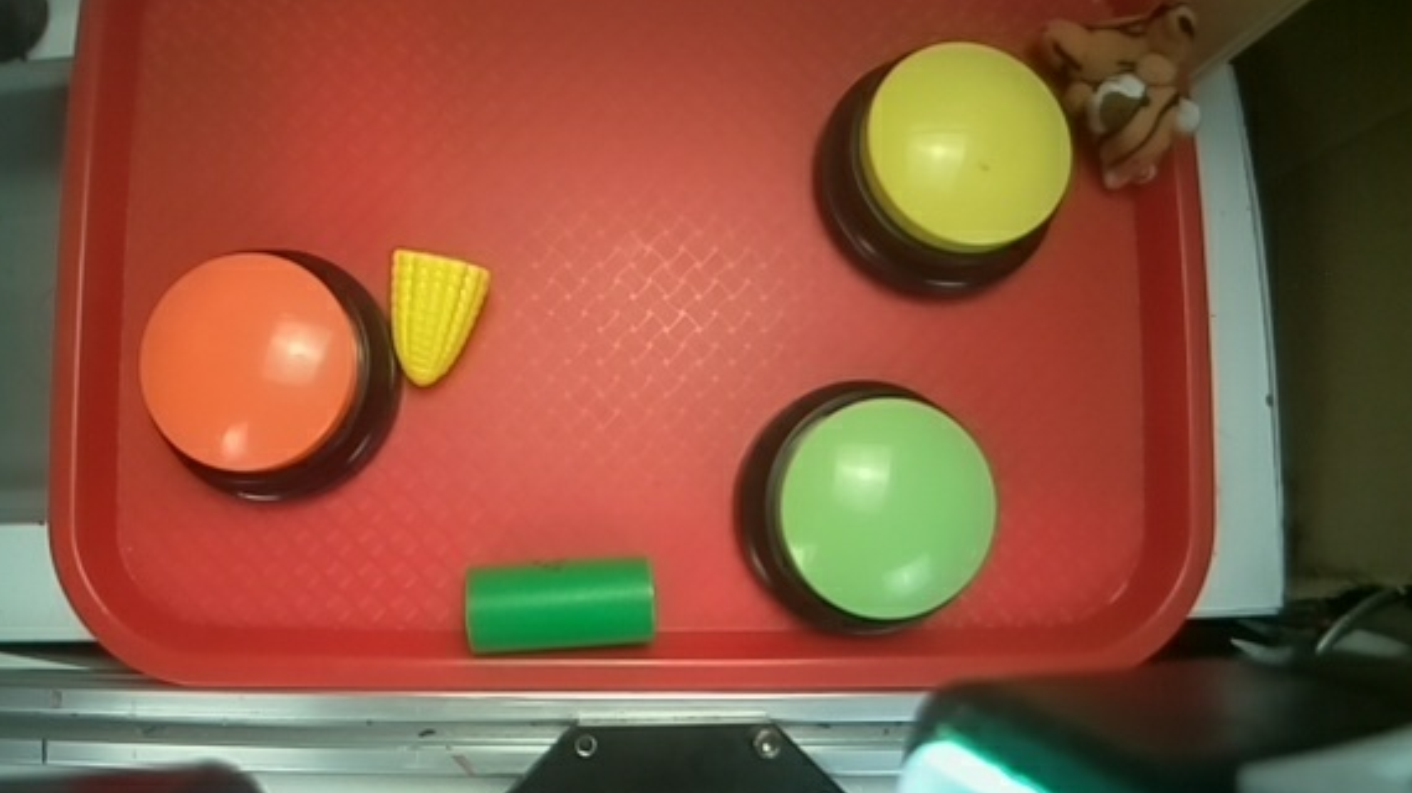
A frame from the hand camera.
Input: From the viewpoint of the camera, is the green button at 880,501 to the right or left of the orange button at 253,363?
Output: right
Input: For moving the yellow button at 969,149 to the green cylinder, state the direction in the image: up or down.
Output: down
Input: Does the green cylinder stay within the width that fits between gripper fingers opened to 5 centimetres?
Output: yep
